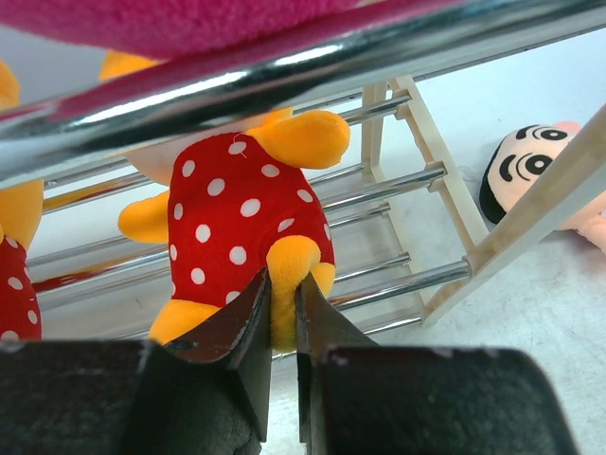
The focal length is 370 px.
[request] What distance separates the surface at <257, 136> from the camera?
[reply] About 166 millimeters.
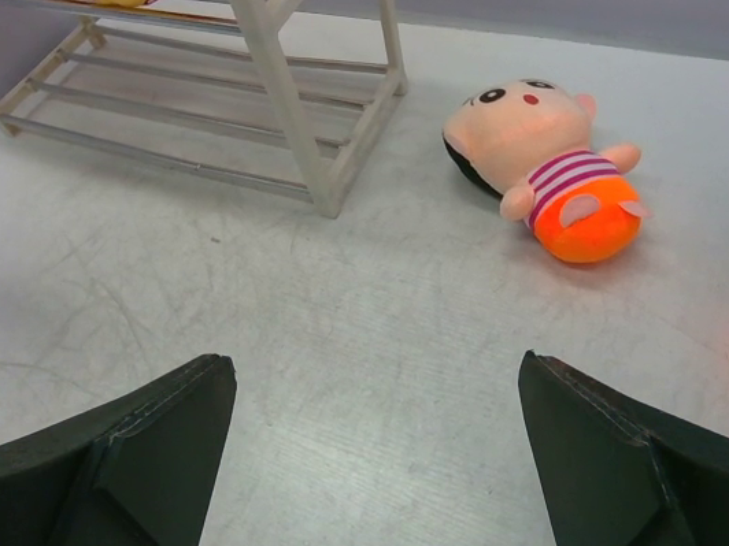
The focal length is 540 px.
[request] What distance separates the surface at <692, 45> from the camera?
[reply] About 564 millimeters.
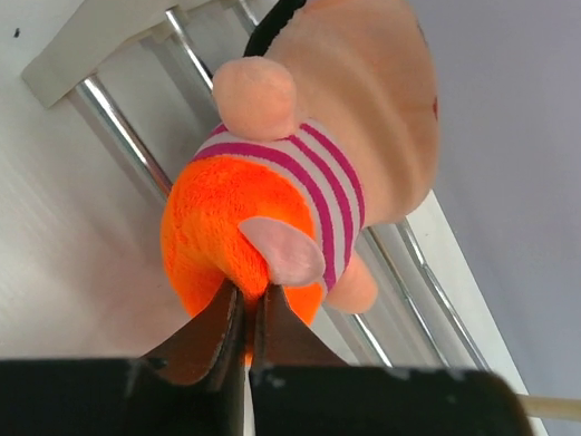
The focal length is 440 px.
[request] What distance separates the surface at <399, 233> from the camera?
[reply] About 367 millimeters.
